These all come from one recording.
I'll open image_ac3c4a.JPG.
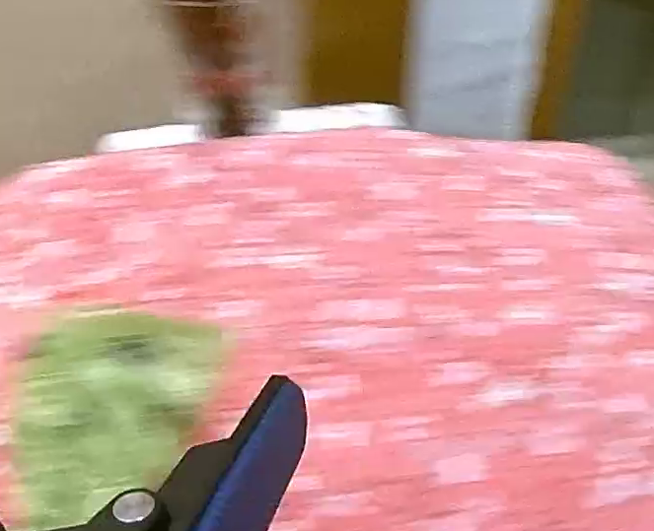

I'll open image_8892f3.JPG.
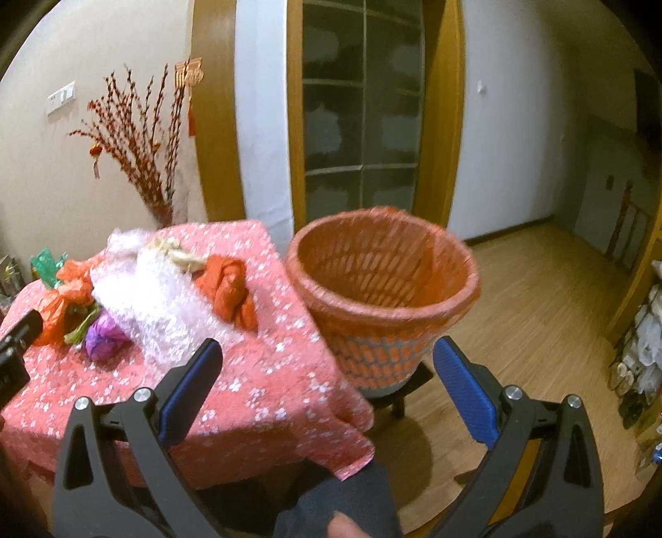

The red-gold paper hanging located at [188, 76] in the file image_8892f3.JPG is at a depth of thirty-four centimetres.
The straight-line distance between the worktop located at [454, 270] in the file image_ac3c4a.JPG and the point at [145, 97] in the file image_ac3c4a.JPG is seventy-three centimetres.
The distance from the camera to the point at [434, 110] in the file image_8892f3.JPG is one hundred twenty-five centimetres.
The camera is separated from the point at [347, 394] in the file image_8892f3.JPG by twenty-two centimetres.
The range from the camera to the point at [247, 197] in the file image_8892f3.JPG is ninety-five centimetres.
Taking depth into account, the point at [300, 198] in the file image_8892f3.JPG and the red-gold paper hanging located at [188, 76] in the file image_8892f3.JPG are seventy-three centimetres apart.
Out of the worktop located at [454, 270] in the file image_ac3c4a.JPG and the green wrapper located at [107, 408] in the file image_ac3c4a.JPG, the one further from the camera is the worktop.
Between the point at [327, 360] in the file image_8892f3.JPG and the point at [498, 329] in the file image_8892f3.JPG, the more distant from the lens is the point at [498, 329] in the file image_8892f3.JPG.
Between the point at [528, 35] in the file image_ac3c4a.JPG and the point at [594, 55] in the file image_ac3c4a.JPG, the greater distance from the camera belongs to the point at [594, 55] in the file image_ac3c4a.JPG.
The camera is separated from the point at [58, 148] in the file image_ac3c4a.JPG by eighty-nine centimetres.
